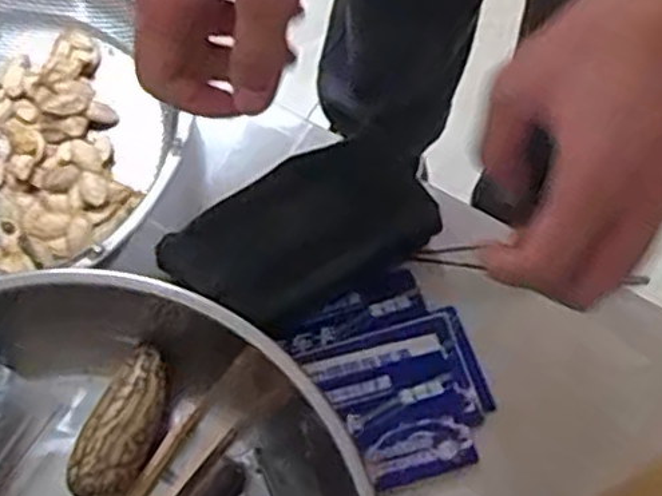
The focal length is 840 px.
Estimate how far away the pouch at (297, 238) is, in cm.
39.3
